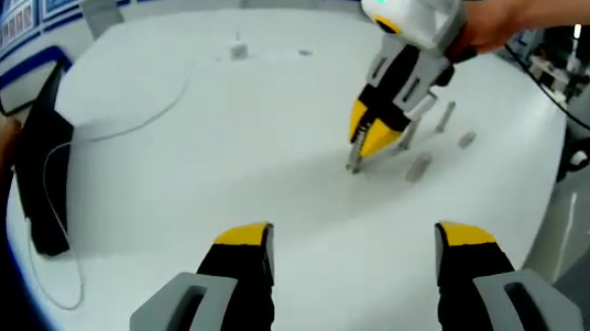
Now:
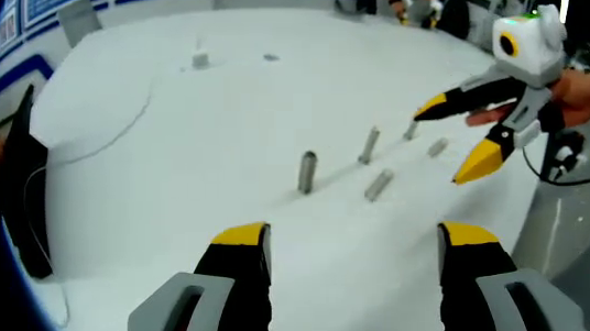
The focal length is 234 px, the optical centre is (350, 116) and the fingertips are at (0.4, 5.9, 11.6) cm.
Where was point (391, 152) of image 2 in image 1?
[422, 144]
